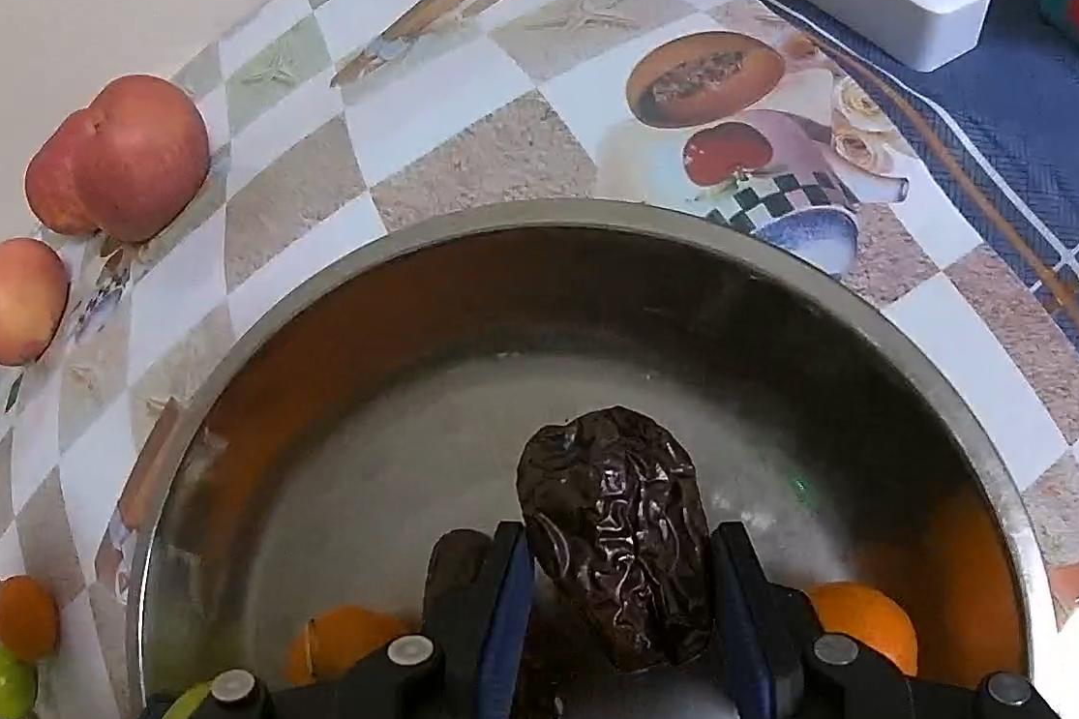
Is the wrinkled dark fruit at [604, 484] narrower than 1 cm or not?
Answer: No
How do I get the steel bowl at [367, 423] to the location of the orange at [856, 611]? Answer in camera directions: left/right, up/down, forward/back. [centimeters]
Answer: Right: 12 cm / down: 3 cm / back: 6 cm
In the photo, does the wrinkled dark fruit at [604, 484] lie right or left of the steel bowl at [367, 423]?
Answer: Right
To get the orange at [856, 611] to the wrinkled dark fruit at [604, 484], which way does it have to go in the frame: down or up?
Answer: Up
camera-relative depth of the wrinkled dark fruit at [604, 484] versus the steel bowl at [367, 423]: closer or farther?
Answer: Closer
